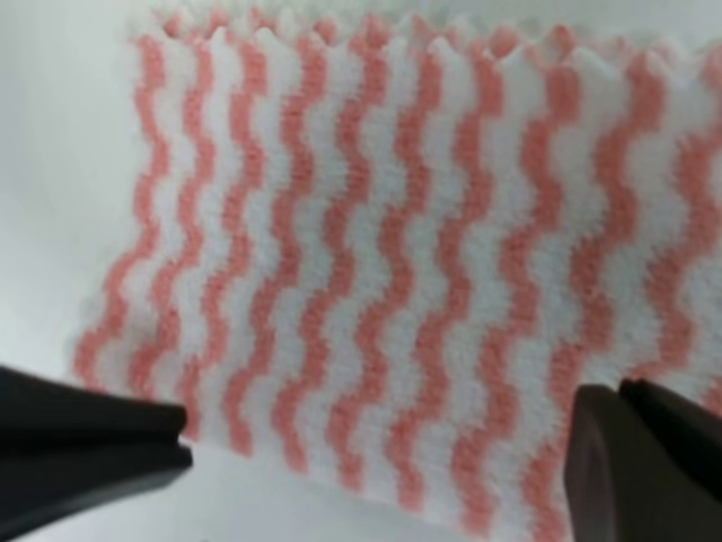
the spot at pixel (545,321) vs the spot at pixel (212,86), which is further away Answer: The spot at pixel (212,86).
Let me know the depth of the spot at pixel (21,85). No need to be exact. Say it as you would aloud. Answer: Eight inches.
how far away is the spot at pixel (438,38) from the spot at pixel (212,86)
No need to be exact. Say it as you would aloud. Answer: Two inches.
